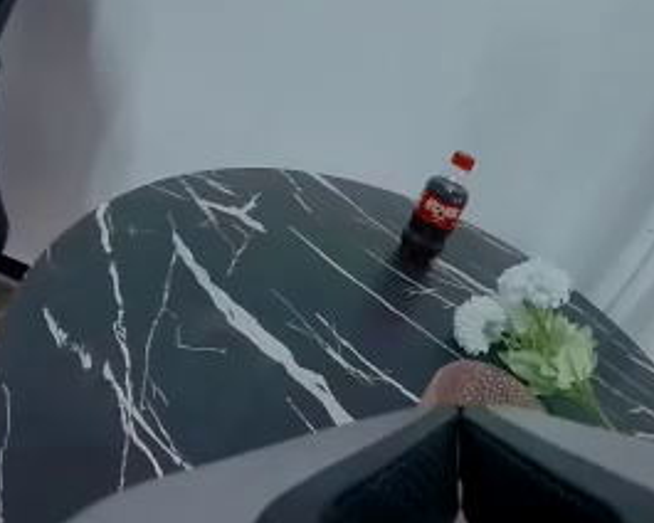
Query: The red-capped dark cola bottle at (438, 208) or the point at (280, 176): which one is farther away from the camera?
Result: The point at (280, 176)
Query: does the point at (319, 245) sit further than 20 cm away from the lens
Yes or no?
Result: Yes
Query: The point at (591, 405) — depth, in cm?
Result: 30.0 cm
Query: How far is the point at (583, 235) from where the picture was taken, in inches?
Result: 35.8 in
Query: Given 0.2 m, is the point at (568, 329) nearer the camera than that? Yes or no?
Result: No
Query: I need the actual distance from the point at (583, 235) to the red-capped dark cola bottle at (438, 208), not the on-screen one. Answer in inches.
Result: 30.0 in
